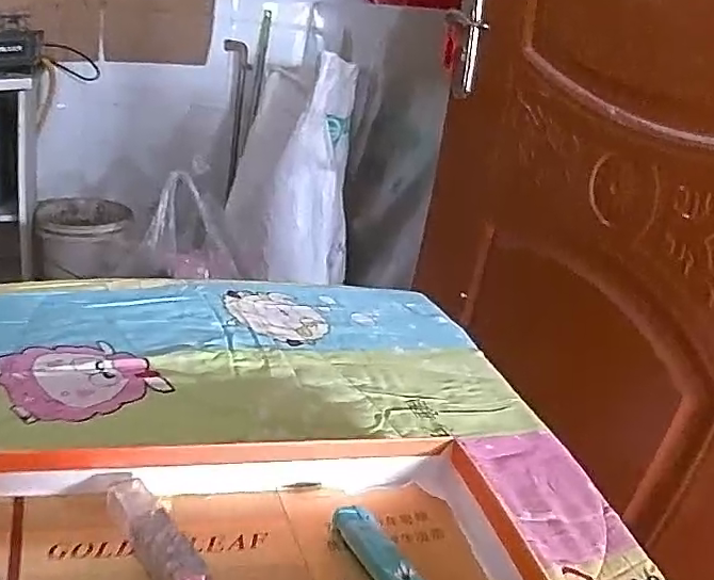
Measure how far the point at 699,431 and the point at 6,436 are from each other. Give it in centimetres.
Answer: That's roughly 65.8 centimetres.
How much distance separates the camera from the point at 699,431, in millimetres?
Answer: I'd estimate 633 millimetres.
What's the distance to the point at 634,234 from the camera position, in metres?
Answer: 0.735 metres or so.
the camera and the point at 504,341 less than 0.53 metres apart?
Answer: no
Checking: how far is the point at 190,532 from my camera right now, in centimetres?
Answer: The depth is 31.6 centimetres.
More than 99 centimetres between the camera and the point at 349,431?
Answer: no
